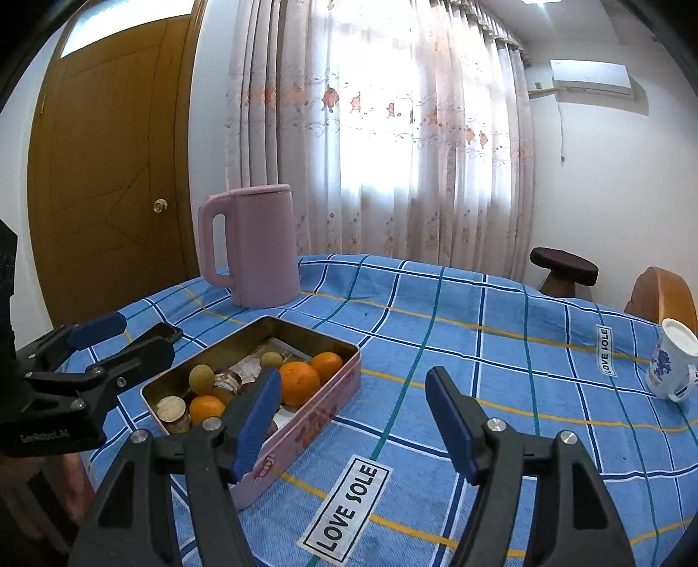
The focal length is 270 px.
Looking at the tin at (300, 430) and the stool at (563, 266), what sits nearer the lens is the tin.
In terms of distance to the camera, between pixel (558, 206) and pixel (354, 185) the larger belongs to pixel (558, 206).
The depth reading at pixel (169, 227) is 87.7 centimeters.
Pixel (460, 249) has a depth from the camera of 164.0 centimeters.
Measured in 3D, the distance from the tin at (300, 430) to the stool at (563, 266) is 200.8 centimeters.
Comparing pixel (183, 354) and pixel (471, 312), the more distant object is pixel (471, 312).
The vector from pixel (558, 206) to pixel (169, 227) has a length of 276.7 centimeters.
